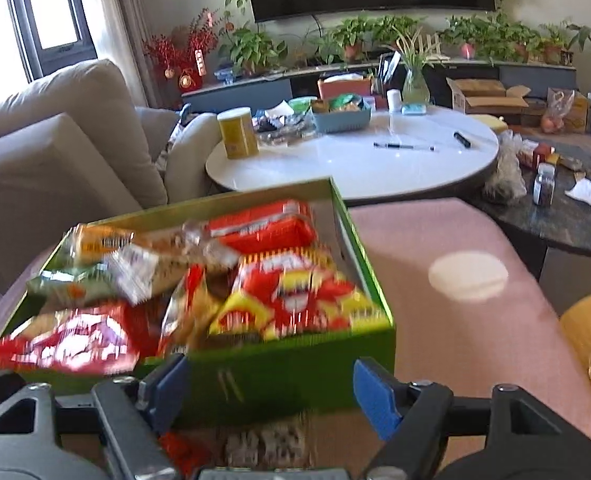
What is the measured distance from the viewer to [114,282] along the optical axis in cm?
25.9

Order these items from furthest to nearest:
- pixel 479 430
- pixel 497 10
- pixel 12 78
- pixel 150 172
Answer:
1. pixel 497 10
2. pixel 12 78
3. pixel 150 172
4. pixel 479 430

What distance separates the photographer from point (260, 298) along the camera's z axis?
204 mm

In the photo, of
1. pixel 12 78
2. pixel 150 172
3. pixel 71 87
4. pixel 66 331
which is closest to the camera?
pixel 66 331

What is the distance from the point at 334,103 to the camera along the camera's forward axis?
1090mm

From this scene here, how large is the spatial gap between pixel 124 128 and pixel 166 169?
0.214 m

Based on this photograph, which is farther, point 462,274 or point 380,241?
point 380,241

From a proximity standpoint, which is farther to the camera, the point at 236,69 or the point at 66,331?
the point at 236,69

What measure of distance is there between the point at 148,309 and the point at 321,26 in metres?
2.382

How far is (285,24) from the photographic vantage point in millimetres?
2165

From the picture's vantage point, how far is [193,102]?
218.4 centimetres

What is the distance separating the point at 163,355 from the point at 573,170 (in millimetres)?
1058

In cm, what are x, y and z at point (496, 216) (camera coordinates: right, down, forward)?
(39.9, -5.2, 70.8)

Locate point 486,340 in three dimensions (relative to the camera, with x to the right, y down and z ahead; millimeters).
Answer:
(134, 67, 245)

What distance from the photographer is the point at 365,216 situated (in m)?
0.407

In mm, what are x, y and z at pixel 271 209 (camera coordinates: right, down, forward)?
(-20, -25, 330)

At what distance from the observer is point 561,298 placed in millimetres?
648

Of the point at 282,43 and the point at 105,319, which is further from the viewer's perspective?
the point at 282,43

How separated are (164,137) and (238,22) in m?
1.723

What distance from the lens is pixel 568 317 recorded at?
0.369 metres

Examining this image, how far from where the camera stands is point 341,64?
6.962 feet

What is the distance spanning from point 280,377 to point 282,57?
2300mm

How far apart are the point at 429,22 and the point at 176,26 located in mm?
1564
